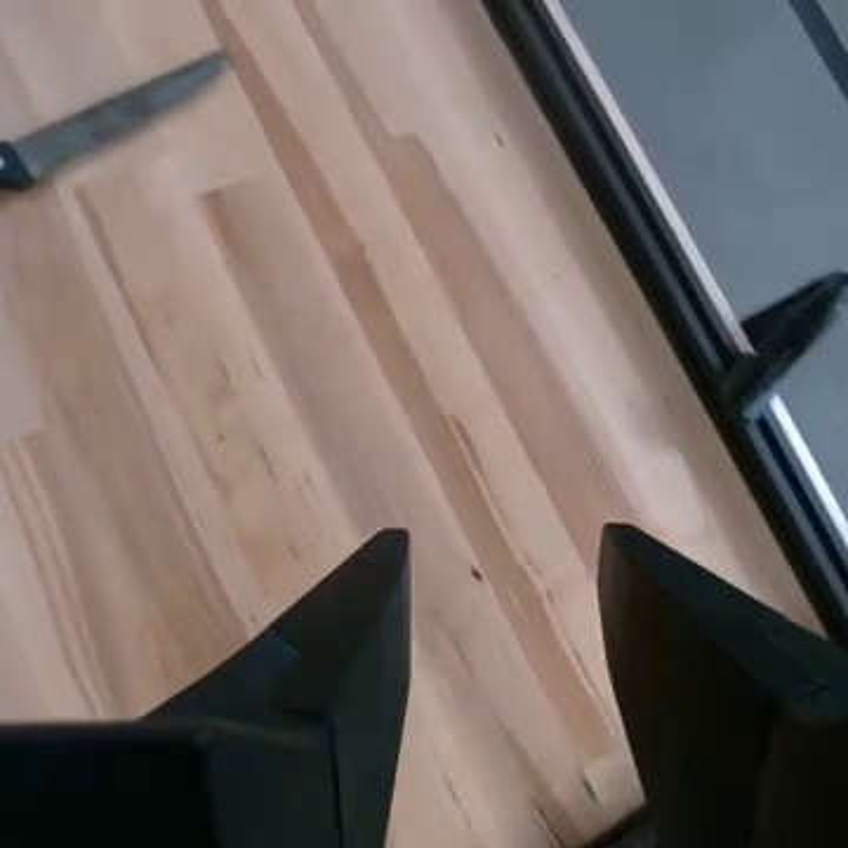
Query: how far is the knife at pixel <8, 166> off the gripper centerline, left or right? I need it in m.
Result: Left by 0.187 m.
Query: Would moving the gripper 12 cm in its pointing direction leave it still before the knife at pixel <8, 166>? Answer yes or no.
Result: Yes.
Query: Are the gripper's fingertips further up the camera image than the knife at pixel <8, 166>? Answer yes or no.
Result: No.
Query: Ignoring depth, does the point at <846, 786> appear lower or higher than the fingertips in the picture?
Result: Lower.
